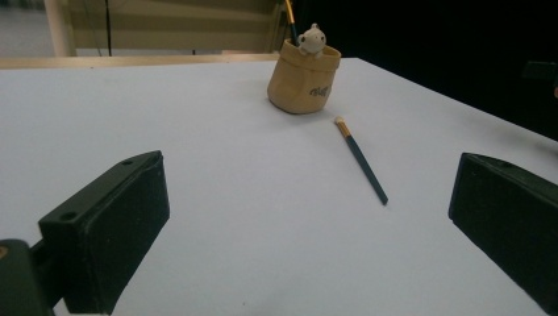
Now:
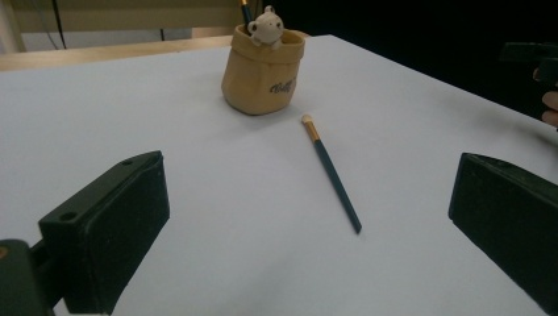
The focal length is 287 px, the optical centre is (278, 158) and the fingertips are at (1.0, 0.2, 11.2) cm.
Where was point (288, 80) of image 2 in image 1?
[325, 86]
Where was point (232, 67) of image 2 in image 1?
[279, 73]
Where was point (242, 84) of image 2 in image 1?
[287, 87]
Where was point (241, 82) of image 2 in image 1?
[286, 84]
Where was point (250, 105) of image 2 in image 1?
[292, 105]
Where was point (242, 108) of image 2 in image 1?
[285, 107]
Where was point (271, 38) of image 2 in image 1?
[315, 49]
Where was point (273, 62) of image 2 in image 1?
[314, 69]
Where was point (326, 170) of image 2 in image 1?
[357, 159]
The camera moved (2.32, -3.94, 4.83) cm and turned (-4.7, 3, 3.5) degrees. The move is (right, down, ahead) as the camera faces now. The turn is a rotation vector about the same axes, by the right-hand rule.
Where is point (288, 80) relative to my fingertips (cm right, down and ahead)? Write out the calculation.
Same point in image 1: (325, 86)
Lens distortion: small
Corrected for the turn = (325, 86) rotated by (4.7, -3, -3.5) degrees = (305, 59)
Shift in y = 59 − 80 = -21 px
Pixels from centre = 59 − 158 = -99 px
Depth = (focal length × move down − pixels from centre × move ahead) / shift = (287 × (-3.94) − (-99) × 4.83) / (-21) = (-1130.78 − (-478.17)) / (-21) = -652.61 / (-21) = 31.1 cm
Right of the camera = (x − centre x) × depth / focal length = (288 − 278) × 31.1 / 287 = 1.1 cm
Down from the camera = (y − centre y) × depth / focal length = (80 − 158) × 31.1 / 287 = -8.5 cm
From the fingertips = (right, down, depth) − fingertips = (1.1, -8.5, 31.1) − (1.0, 0.2, 11.2) = (0.1, -8.7, 19.9) cm
Between the fingers? no
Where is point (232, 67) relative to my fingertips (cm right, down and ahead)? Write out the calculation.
Same point in image 1: (279, 73)
Lens distortion: small
Corrected for the turn = (279, 73) rotated by (4.7, -3, -3.5) degrees = (258, 47)
Shift in x = 258 − 232 = 26 px
Pixels from centre = 258 − 278 = -20 px
Depth = (focal length × move right − pixels from centre × move ahead) / shift = (287 × 2.32 − (-20) × 4.83) / 26 = (665.84 − (-96.6)) / 26 = 762.44 / 26 = 29.3 cm
Right of the camera = (x − centre x) × depth / focal length = (232 − 278) × 29.3 / 287 = -4.7 cm
Down from the camera = (y − centre y) × depth / focal length = (67 − 158) × 29.3 / 287 = -9.3 cm
From the fingertips = (right, down, depth) − fingertips = (-4.7, -9.3, 29.3) − (1.0, 0.2, 11.2) = (-5.7, -9.5, 18.1) cm
Between the fingers? no
